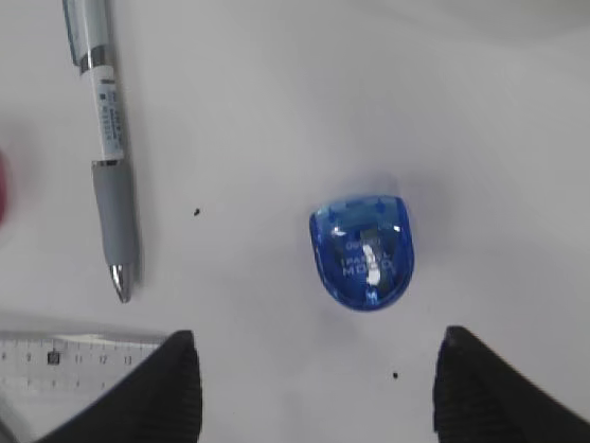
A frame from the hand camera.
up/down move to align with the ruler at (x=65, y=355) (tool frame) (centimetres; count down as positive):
6.3
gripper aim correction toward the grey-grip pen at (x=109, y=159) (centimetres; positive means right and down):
(-7.5, -1.8)
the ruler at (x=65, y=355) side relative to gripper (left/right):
left
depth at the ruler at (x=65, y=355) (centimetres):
21.8
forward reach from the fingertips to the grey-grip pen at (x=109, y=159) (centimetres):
9.1
